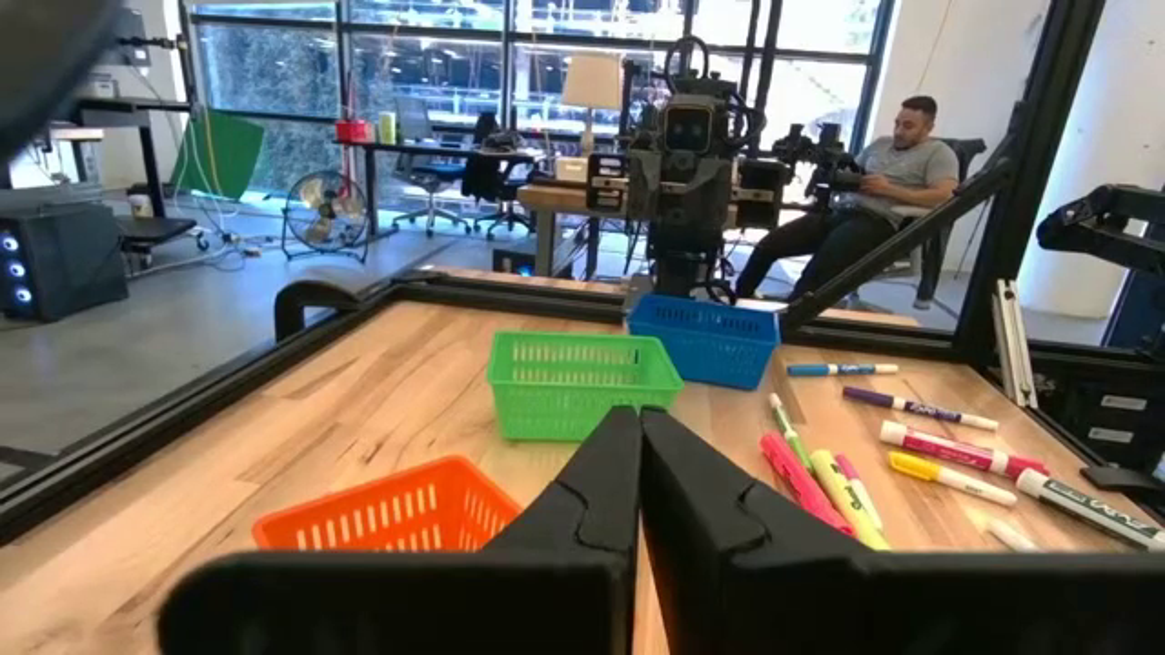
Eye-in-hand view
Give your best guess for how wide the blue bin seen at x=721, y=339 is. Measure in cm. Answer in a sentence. My estimate is 13.8 cm.
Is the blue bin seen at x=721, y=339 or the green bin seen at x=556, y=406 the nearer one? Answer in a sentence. The closer one is the green bin.
